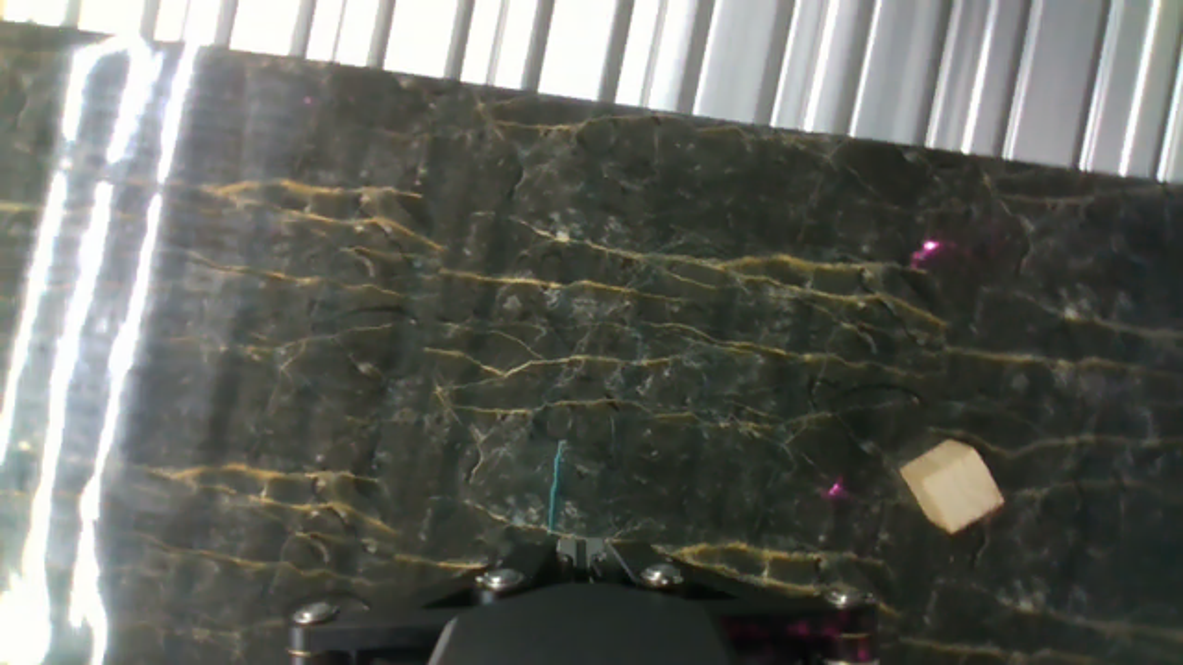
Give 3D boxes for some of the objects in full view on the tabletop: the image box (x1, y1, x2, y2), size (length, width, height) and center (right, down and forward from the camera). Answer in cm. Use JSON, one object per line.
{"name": "wooden cube", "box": [900, 440, 1004, 534], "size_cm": [3.2, 3.1, 3.0], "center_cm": [16.6, 7.1, 39.2]}

